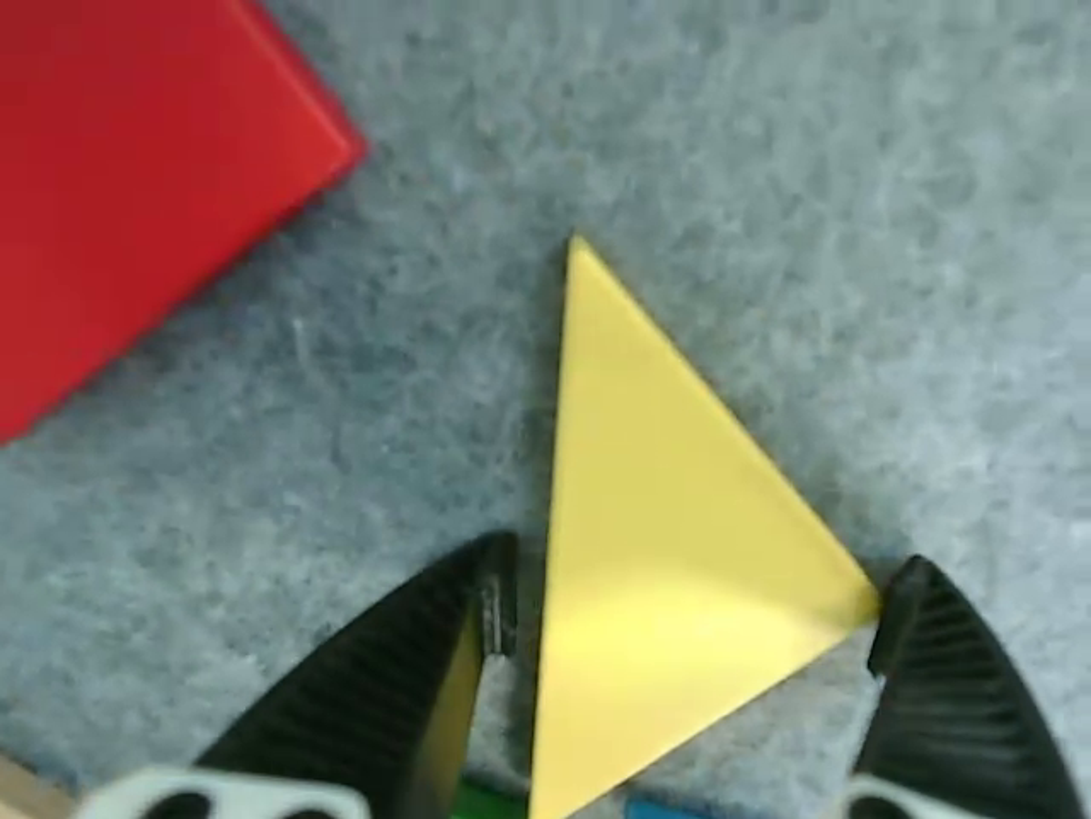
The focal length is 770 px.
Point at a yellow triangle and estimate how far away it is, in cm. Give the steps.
Pixel: (699, 584)
Edges: (551, 527), (842, 548)
Apparent span = √((842 − 551)² + (548 − 527)²) = 292 px
Physical span ≈ 4.1 cm
Distance from the camera = focal length × physical span / apparent span = 770 × 4.1 / 292 = 10.8 cm
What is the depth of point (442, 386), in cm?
10.9
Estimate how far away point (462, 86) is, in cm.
9.6
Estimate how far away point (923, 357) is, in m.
0.107
